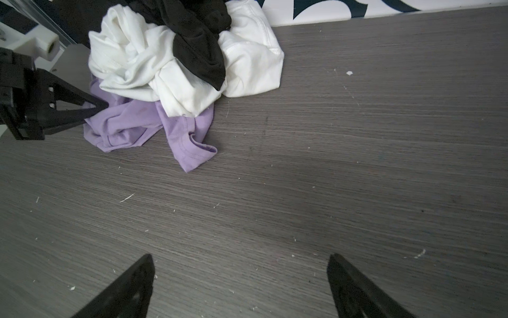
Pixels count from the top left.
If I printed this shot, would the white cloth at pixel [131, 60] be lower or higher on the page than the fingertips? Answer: Higher.
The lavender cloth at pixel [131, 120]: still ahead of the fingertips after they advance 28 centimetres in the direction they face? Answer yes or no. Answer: No.
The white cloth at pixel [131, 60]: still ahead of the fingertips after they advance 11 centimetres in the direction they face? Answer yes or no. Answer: Yes.
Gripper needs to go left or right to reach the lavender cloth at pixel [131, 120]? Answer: Left.
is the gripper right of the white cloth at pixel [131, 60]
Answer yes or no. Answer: Yes.
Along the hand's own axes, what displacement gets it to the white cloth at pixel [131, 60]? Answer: Left: 14.5 centimetres / up: 9.3 centimetres / forward: 20.6 centimetres.
